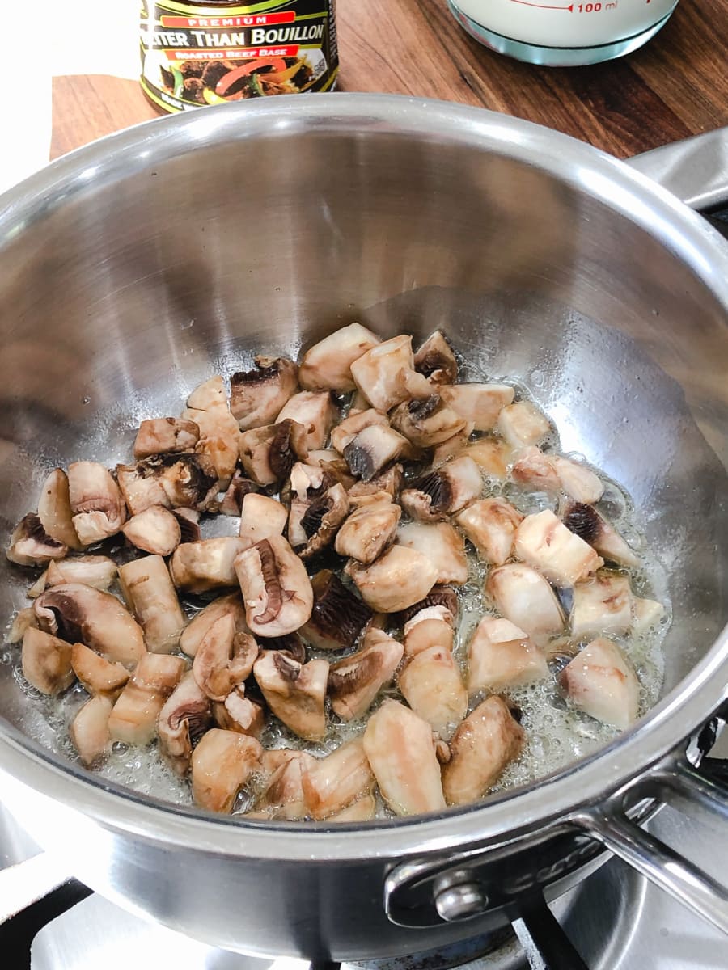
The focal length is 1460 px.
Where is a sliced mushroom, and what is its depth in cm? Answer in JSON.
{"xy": [404, 760], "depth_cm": 38.9}
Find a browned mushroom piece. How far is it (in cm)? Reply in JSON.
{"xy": [214, 427], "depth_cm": 49.3}
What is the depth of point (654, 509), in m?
0.474
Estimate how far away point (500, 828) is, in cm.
32.3
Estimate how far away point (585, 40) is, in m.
0.528
